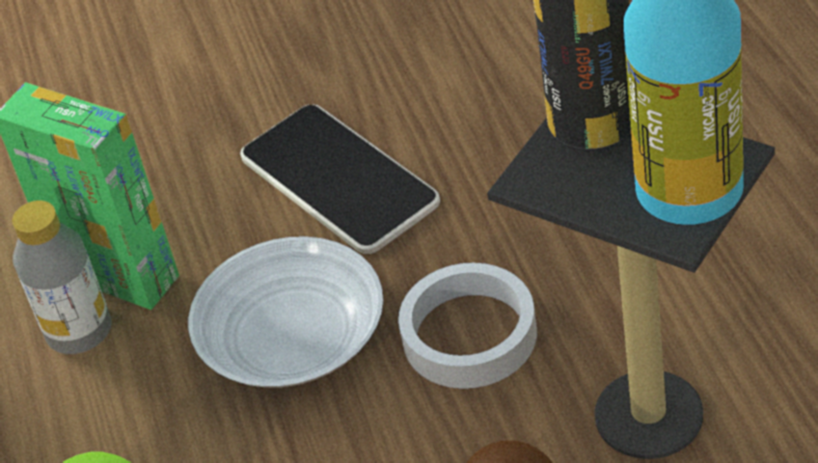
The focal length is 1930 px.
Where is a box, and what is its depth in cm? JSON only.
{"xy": [92, 187], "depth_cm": 132.7}
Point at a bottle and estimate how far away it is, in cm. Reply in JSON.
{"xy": [59, 280], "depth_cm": 133.4}
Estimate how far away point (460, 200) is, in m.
1.442
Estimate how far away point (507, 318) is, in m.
1.356
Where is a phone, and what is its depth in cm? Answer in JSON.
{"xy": [340, 178], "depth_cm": 146.4}
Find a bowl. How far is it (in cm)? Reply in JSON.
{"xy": [286, 312], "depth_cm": 138.3}
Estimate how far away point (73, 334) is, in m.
1.374
